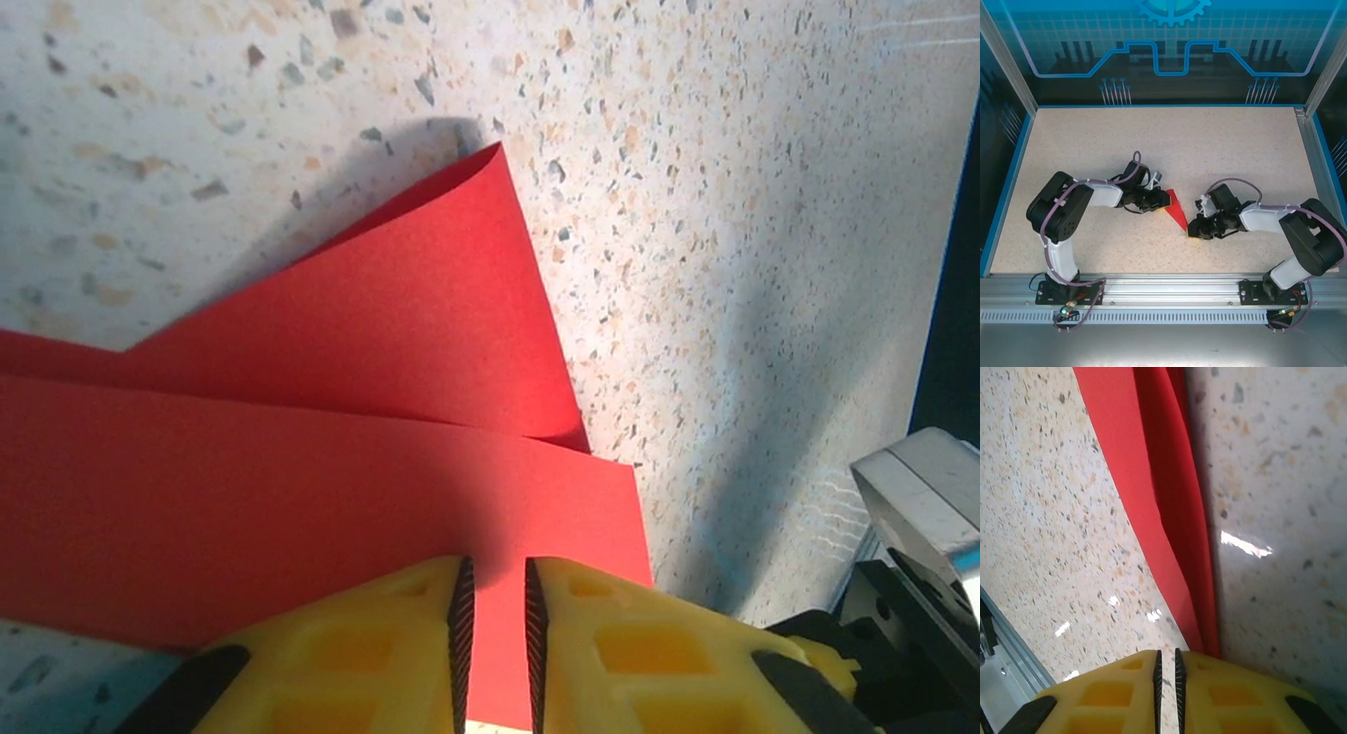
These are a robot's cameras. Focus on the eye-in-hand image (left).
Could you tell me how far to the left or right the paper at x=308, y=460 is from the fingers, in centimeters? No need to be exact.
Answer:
2 cm left
